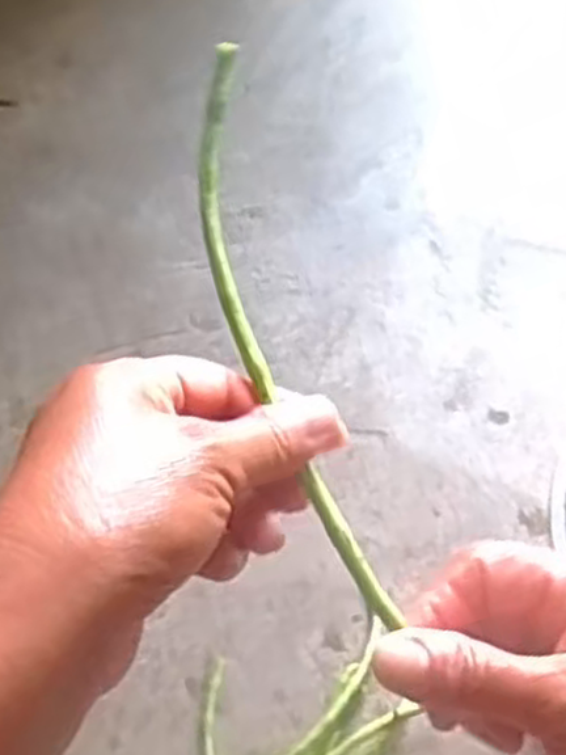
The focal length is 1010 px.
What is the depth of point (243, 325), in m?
0.328
